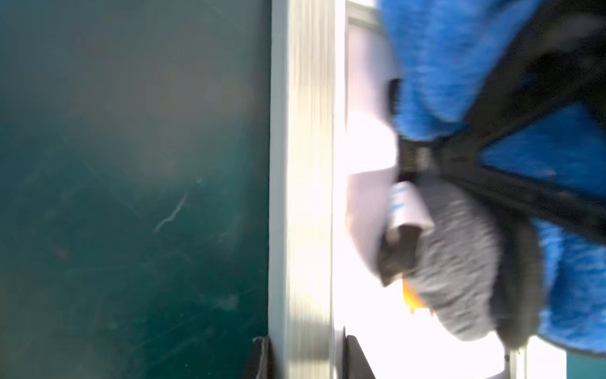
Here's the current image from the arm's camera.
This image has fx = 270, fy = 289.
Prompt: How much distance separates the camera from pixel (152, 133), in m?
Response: 0.086 metres

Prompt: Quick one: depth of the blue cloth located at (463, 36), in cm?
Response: 7.2 centimetres

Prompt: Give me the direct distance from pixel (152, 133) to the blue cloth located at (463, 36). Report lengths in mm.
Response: 97 millimetres

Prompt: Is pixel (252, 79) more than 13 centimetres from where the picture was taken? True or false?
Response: False

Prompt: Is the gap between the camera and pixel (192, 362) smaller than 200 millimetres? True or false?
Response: True

